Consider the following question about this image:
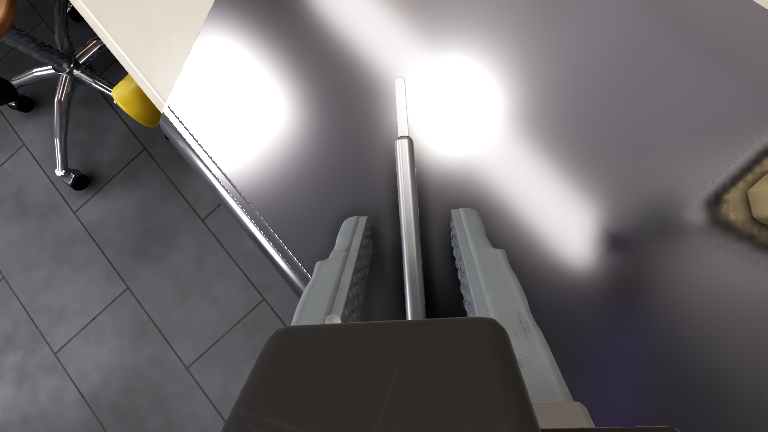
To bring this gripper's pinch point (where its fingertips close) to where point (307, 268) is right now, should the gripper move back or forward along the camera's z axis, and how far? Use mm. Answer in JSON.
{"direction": "forward", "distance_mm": 22}

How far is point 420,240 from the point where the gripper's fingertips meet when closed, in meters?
0.014

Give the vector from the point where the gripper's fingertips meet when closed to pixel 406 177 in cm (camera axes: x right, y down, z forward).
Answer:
(-0.1, -2.4, 1.2)

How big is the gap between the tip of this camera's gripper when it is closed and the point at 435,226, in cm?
2.2

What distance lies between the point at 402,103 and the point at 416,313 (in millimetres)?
100

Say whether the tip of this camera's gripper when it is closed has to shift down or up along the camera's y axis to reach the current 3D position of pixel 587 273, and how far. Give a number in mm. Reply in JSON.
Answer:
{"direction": "down", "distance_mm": 20}

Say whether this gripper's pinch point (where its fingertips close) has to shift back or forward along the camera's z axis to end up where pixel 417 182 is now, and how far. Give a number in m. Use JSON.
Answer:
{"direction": "forward", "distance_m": 0.021}

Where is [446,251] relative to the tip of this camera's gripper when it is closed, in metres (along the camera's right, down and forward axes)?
(0.018, 0.011, 0.015)

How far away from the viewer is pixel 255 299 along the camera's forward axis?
1.092 m

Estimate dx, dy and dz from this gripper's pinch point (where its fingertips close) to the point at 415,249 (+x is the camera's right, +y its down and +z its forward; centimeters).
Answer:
(0.3, 0.9, 0.8)

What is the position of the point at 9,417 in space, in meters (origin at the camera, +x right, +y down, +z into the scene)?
(-1.107, 0.596, 1.139)

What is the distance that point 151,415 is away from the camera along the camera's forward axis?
1.090 m

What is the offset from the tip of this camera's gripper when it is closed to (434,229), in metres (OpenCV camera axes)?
(0.013, 0.000, 0.017)

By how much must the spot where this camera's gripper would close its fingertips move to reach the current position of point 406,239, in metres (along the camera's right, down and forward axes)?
(-0.001, 0.005, 0.009)

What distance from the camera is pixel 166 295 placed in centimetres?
112.4

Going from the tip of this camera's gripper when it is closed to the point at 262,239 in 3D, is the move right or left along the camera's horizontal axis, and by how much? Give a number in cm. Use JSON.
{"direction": "left", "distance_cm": 7.4}

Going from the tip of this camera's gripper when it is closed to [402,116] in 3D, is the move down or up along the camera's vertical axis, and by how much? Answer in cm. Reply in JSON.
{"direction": "up", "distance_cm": 5.4}

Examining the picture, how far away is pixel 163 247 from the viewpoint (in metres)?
1.141
